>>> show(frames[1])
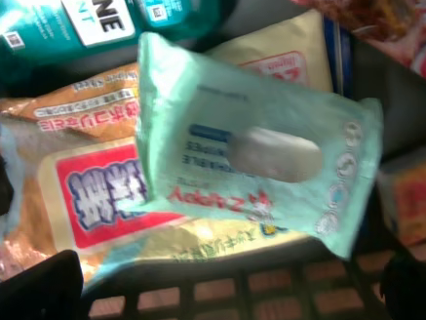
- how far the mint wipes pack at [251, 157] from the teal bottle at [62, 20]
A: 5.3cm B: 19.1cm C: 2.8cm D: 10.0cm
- D
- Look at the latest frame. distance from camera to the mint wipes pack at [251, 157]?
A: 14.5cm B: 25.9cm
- A
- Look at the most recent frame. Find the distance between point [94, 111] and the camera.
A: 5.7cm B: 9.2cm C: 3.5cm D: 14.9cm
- D
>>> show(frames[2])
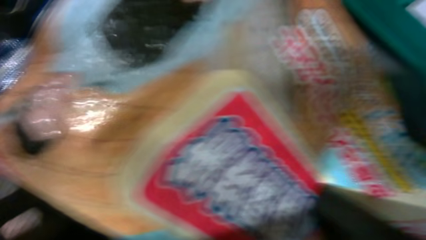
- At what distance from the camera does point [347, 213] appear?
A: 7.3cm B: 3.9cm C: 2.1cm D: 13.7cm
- A
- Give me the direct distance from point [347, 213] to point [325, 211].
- 1.0cm.
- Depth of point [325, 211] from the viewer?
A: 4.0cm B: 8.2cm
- B
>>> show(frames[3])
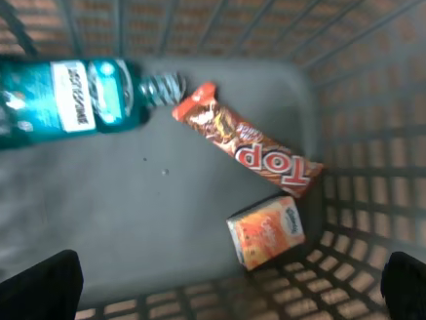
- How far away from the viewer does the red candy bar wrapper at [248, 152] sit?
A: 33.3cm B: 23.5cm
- A
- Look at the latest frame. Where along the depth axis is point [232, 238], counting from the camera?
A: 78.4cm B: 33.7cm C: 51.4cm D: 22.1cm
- B
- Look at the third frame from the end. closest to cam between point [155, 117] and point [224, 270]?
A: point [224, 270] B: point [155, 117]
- B
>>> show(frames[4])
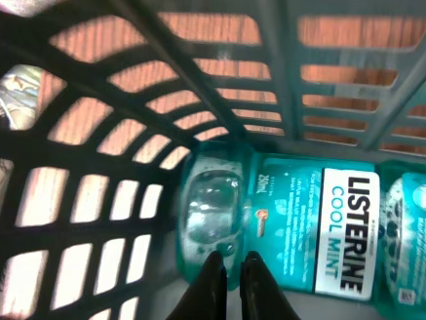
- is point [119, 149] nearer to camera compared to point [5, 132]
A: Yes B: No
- B
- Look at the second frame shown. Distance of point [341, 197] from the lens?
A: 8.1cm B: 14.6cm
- A
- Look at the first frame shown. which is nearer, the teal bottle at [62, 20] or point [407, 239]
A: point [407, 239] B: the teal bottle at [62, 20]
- B
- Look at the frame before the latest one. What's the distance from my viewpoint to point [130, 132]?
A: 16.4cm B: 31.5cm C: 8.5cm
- B
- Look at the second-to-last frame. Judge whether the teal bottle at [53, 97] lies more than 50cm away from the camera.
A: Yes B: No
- B
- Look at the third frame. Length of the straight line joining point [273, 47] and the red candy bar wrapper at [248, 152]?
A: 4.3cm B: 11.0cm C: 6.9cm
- B
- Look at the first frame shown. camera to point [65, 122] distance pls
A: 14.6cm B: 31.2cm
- A
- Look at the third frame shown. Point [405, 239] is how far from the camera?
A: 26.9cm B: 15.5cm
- A
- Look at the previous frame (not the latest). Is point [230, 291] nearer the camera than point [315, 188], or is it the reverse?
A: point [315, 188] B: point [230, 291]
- B
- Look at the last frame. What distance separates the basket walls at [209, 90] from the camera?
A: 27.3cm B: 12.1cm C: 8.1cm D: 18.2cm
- B
